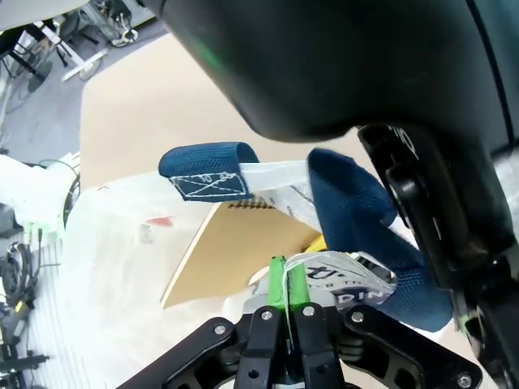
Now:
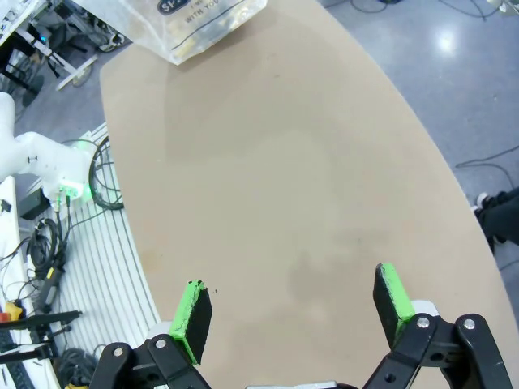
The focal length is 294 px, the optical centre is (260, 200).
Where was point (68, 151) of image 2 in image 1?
[41, 181]
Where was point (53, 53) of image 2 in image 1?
[61, 42]
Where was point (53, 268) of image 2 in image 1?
[22, 302]
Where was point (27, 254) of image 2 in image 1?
[0, 277]
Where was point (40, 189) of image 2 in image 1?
[13, 213]
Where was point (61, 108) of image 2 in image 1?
[63, 100]
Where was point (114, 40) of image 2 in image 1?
[127, 36]
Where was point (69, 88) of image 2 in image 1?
[75, 81]
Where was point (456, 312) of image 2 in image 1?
out of view
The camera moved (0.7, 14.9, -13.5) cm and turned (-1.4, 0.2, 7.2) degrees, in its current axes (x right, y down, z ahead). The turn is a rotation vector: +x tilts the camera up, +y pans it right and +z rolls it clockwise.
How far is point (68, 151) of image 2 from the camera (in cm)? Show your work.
In image 1: (41, 181)
Lens distortion: too large to triangulate
Depth by eye ≈ 74.1 cm
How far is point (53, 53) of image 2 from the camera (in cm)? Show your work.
In image 1: (61, 42)
Lens distortion: too large to triangulate
Depth by eye ≈ 187.7 cm
